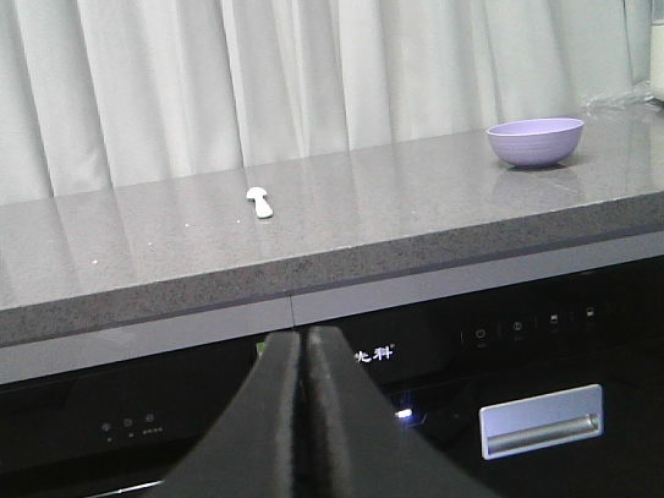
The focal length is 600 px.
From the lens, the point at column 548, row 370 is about 78 cm away.
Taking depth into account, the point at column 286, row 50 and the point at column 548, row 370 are 79 cm apart.
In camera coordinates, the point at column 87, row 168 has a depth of 120 cm.
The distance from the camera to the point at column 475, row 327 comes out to 74 cm.
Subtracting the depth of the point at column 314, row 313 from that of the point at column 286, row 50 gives 52 cm.
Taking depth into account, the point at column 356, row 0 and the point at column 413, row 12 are 14 cm apart.
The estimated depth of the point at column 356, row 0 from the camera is 119 cm.
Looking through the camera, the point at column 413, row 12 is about 125 cm away.
